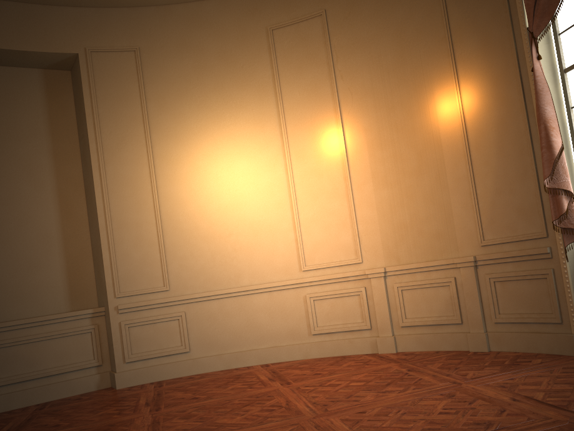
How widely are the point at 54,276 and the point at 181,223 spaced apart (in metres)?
1.54

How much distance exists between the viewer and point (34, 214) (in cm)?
641

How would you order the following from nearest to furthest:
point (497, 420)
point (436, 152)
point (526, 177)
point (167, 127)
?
point (497, 420) < point (526, 177) < point (436, 152) < point (167, 127)

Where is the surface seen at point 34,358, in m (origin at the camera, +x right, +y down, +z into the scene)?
(-2.64, 1.49, 5.93)

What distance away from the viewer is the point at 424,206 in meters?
5.48

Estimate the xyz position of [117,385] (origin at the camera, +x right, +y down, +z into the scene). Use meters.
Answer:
(-1.81, 1.81, 6.00)

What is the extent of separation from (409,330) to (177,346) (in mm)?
2562

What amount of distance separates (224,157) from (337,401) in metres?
3.36

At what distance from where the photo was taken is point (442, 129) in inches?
209

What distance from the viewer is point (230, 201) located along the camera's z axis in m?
6.40

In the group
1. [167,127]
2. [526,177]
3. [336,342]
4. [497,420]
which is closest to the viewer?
[497,420]

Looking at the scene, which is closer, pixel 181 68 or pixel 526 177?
pixel 526 177

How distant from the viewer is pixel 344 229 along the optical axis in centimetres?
601

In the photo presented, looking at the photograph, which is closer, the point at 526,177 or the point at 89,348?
the point at 526,177

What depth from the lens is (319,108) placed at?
20.3 ft

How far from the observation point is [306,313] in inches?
242

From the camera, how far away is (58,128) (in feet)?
21.9

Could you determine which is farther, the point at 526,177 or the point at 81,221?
the point at 81,221

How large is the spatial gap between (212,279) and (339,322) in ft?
4.98

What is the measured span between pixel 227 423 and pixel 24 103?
15.1ft

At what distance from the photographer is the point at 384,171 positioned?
5.77 m

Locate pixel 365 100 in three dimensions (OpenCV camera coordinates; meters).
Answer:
(0.84, -1.22, 5.90)

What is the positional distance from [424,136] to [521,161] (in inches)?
42.9
